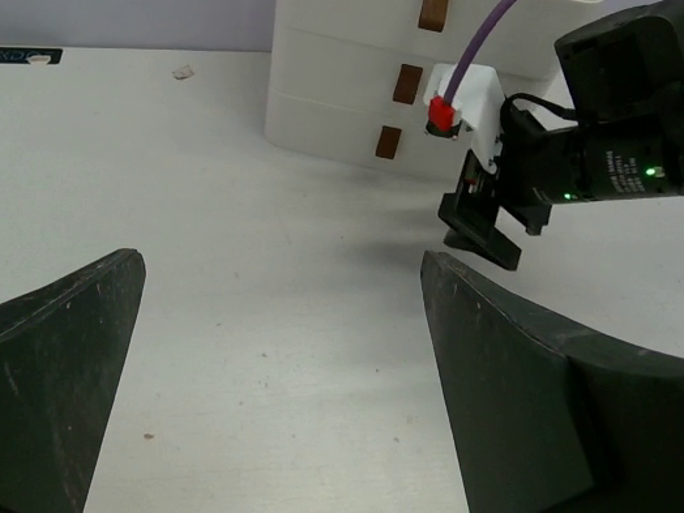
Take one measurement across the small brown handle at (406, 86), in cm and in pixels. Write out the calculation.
Real size: about 3.5 cm
Edges: (402, 102), (412, 65)
Size in the image = sqrt((412 - 402)^2 + (102 - 65)^2) = 38 px
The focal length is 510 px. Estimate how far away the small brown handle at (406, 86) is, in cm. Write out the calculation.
Distance = focal length * real size / size in the image = 510 * 3.5 / 38 = 47.0 cm
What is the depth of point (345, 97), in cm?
51.2
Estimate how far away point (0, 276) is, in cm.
44.1
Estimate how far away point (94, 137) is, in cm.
56.0
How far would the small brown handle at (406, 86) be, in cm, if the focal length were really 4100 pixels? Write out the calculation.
Distance = focal length * real size / size in the image = 4100 * 3.5 / 38 = 377.6 cm
